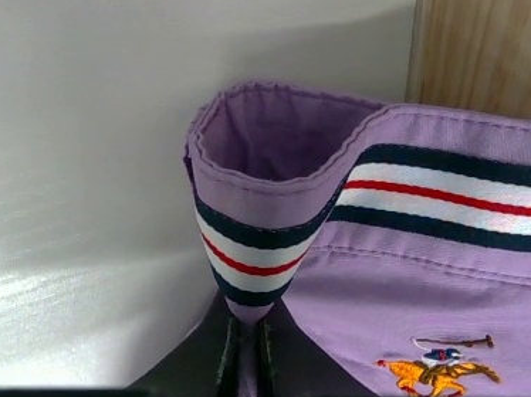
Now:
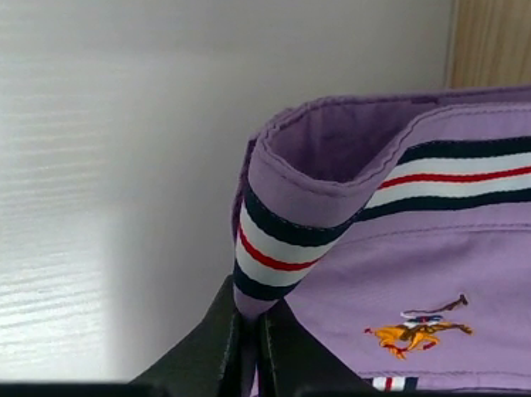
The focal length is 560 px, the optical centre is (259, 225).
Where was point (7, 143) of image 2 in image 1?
out of view
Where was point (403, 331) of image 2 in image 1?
moved
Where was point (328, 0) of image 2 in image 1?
[224, 4]
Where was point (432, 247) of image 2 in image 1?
out of view
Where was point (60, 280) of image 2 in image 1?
out of view
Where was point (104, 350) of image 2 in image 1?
out of view
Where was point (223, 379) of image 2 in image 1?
on the gripper
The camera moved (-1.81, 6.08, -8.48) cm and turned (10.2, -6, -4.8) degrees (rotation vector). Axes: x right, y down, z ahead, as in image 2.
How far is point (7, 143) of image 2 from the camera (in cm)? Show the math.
Match in image 1: out of view, so can't triangulate
Estimated depth ~ 19.8 cm
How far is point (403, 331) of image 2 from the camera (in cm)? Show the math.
Match in image 1: it moved, so can't triangulate
Estimated depth ~ 18.0 cm
